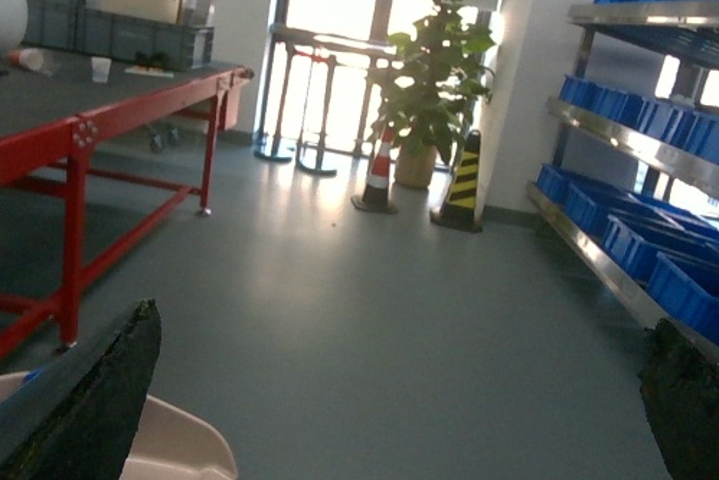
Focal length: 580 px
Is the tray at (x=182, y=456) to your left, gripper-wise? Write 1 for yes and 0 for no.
1
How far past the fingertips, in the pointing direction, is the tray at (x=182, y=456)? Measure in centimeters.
The tray at (x=182, y=456): 15.2 cm.
